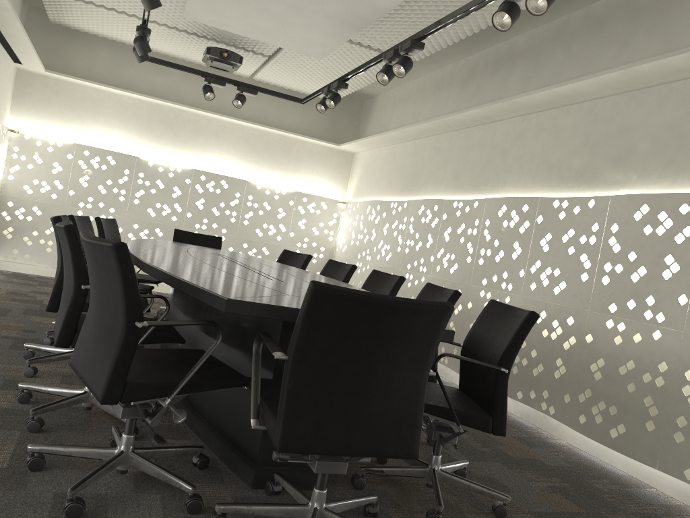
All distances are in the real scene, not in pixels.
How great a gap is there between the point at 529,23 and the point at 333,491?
3567 millimetres

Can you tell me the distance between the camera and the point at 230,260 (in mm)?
3615

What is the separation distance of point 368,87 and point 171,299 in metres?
4.18

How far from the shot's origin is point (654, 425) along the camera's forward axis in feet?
9.51

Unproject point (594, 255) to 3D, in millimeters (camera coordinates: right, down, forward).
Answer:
(1397, -17, 3343)

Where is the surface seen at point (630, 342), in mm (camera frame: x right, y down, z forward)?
(1453, 424, 3042)

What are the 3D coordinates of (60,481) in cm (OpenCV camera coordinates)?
(-86, 67, 181)

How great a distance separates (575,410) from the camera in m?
3.28

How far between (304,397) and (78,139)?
5.63 meters

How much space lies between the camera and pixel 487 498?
2313 millimetres

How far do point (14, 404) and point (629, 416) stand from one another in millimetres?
2783

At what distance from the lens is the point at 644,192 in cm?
318

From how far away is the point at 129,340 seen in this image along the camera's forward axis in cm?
164

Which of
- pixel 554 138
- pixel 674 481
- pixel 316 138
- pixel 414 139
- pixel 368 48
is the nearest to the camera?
pixel 674 481

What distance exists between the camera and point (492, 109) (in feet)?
14.0

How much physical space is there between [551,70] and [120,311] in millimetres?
3471

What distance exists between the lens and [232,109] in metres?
6.77

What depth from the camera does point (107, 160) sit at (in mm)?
6201

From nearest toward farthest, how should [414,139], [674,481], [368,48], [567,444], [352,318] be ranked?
[352,318] → [674,481] → [567,444] → [368,48] → [414,139]

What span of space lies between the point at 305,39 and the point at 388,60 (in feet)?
2.13

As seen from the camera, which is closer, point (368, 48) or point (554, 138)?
point (554, 138)

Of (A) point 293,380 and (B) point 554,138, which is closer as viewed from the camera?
(A) point 293,380

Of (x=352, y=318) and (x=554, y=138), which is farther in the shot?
(x=554, y=138)
